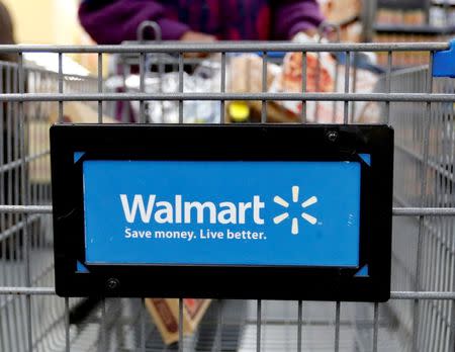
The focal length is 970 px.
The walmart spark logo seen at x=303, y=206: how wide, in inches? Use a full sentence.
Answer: The estimated width of the walmart spark logo seen at x=303, y=206 is 1.8 in.
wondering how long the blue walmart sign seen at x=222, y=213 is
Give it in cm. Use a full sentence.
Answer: From one end to the other, the blue walmart sign seen at x=222, y=213 is roughly 26.6 cm.
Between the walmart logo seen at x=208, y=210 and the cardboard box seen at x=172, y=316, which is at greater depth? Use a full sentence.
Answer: Measured from the camera, the farther of the walmart logo seen at x=208, y=210 and the cardboard box seen at x=172, y=316 is the cardboard box.
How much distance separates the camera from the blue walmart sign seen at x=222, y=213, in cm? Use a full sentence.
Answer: The blue walmart sign seen at x=222, y=213 sits 94.5 cm from the camera.
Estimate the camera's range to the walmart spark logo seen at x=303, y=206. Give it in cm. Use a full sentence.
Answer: The walmart spark logo seen at x=303, y=206 lies at roughly 94.4 cm from the camera.
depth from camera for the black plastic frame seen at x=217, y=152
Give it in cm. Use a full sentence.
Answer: The distance from the camera to the black plastic frame seen at x=217, y=152 is 94.5 cm.
